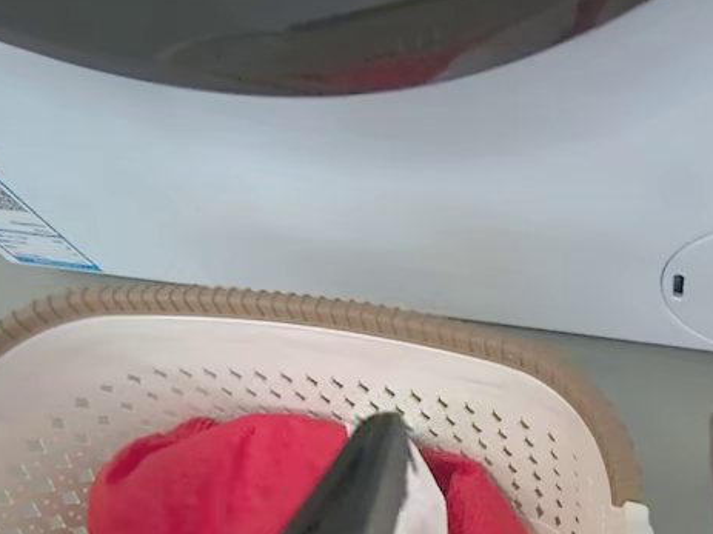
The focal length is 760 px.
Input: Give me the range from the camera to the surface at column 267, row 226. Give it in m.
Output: 0.377m.
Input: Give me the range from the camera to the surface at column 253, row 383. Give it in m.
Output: 0.342m.
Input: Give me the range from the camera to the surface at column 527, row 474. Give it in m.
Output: 0.307m.
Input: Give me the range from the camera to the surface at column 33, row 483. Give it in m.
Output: 0.362m.
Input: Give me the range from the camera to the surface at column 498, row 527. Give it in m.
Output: 0.305m.
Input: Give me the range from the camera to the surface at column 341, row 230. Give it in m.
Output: 0.354m.
